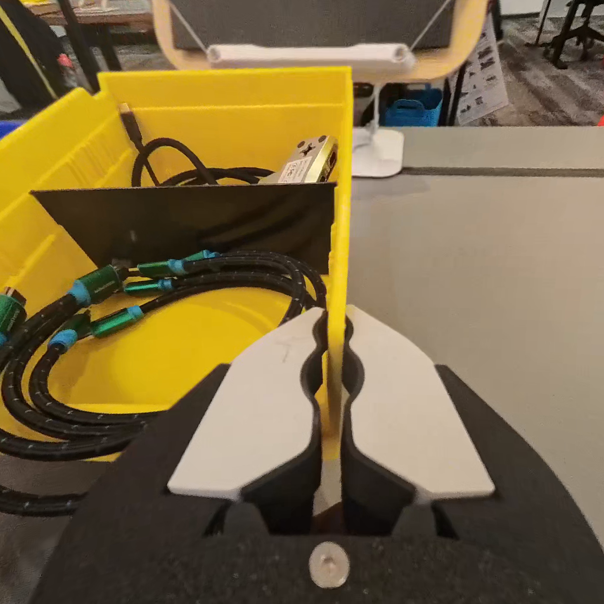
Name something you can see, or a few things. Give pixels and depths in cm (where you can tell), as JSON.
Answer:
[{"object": "cables", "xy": [22, 410]}, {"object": "light chair", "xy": [314, 54], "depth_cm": 35.6}, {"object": "grey table", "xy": [537, 281], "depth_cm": 28.1}, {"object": "plugs", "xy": [98, 281], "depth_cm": 23.6}, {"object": "switch", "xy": [306, 163], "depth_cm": 26.1}]

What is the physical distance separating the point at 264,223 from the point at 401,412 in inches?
7.36

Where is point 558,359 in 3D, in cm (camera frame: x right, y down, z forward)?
(18.8, 4.2, 22.2)

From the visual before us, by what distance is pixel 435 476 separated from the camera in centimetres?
6.0

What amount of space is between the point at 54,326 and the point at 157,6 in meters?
0.374

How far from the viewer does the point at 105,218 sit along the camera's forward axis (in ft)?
0.810

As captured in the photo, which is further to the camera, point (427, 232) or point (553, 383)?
point (427, 232)

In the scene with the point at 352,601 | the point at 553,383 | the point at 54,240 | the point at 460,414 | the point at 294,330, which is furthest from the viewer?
the point at 54,240

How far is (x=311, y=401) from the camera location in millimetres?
81

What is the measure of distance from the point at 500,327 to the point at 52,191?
1.072ft

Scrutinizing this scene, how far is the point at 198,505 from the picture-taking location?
0.059 meters

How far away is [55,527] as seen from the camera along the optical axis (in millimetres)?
184

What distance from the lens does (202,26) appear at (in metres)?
0.386

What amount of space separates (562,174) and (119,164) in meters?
0.503

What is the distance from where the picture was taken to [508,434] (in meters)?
0.067

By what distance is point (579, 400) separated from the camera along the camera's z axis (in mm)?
198

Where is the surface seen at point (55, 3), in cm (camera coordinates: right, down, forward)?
(-141.6, -171.8, 229.1)

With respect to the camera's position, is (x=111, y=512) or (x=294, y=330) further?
(x=294, y=330)
